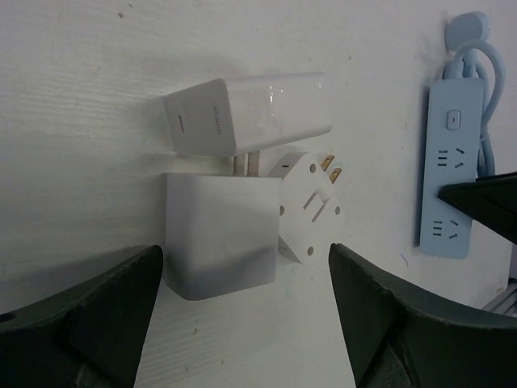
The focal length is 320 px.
- the white charger block length (cm): 7
- the white charger block width estimate (cm): 3
- larger camera distance the white plug or the flat adapter: flat adapter
